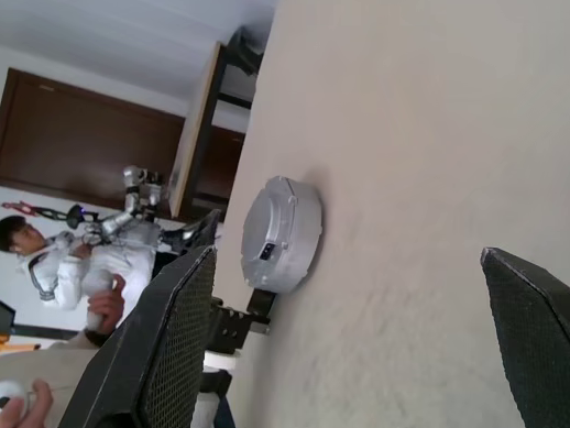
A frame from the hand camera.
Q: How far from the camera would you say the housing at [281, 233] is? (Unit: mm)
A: The depth is 334 mm.
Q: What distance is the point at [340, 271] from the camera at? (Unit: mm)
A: Somewhere near 293 mm.
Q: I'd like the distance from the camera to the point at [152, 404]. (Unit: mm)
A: It's 67 mm away.
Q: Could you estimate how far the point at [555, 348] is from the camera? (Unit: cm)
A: Close to 7.2 cm.
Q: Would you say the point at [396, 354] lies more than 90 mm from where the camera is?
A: Yes.
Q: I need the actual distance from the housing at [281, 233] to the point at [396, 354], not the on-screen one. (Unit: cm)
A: It comes to 14.5 cm.
